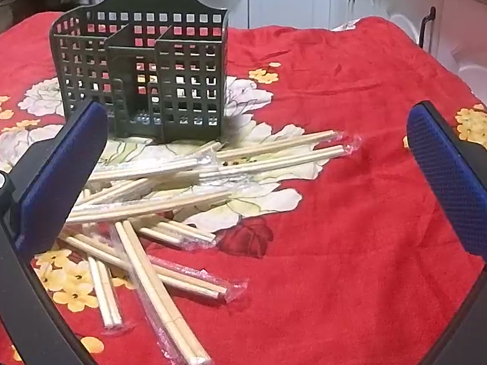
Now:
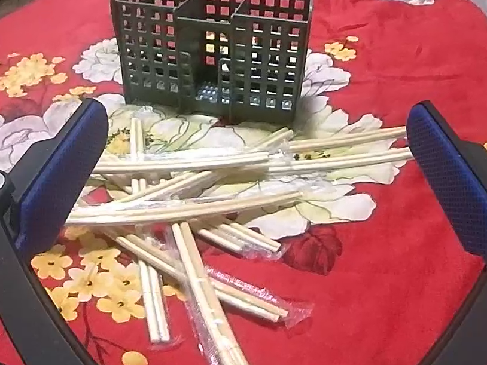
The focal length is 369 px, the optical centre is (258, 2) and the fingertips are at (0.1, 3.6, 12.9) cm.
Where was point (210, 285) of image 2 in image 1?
[154, 273]
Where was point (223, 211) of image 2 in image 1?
[160, 210]
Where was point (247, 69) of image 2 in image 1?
[174, 90]
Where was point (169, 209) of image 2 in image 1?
[112, 209]
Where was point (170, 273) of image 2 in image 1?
[118, 264]
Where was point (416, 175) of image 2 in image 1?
[340, 171]
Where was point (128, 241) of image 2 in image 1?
[77, 240]
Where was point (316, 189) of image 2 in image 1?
[245, 188]
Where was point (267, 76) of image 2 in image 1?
[192, 95]
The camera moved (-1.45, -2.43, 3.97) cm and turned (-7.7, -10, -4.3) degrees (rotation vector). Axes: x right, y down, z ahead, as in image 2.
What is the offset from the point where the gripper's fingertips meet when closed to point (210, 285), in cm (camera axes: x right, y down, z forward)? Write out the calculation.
Same point in image 1: (154, 273)
Lens distortion: too large to triangulate
Depth by eye ≈ 15.1 cm
Right of the camera ≈ -2.5 cm
Down from the camera ≈ 15.0 cm
From the fingertips = (right, down, depth) - fingertips = (-2.5, 15.0, 15.1) - (0.1, 3.6, 12.9) = (-2.6, 11.4, 2.2) cm
Would the fingertips close on that exact spot? no
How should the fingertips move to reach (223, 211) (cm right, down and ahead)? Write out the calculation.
Same point in image 1: (160, 210)
Lens distortion: significant, but it mostly cancels in the depth
With the camera's turn undone = (160, 210) rotated by (7.7, 10, 4.3) degrees = (218, 139)
Parallax in y = 139 - 211 = -72 px
Pixels from centre = 139 - 2 = 137 px
Depth = (focal length × move down - pixels from centre × move ahead) / parallax = (369 × (-2.43) - 137 × 3.97) / (-72) = (-896.67 - 543.89) / (-72) = -1440.56 / (-72) = 20.0 cm
Right of the camera ≈ -2.2 cm
Down from the camera ≈ 12.9 cm
From the fingertips = (right, down, depth) - fingertips = (-2.2, 12.9, 20.0) - (0.1, 3.6, 12.9) = (-2.3, 9.3, 7.1) cm
Would the fingertips close on that exact spot? no
